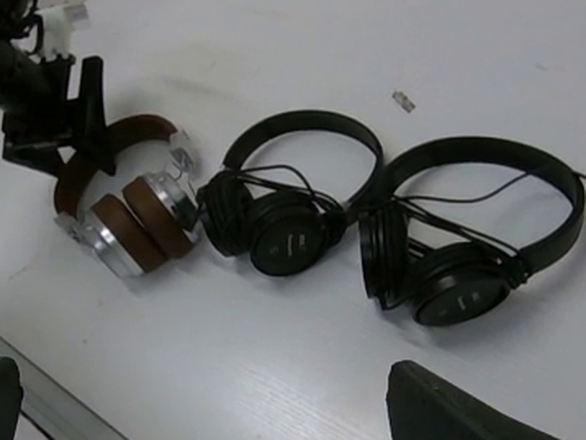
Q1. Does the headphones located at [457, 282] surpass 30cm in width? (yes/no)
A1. No.

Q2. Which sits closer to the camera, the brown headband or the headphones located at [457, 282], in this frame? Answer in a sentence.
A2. Of the two, the brown headband and the headphones located at [457, 282], the one nearest the camera is the headphones.

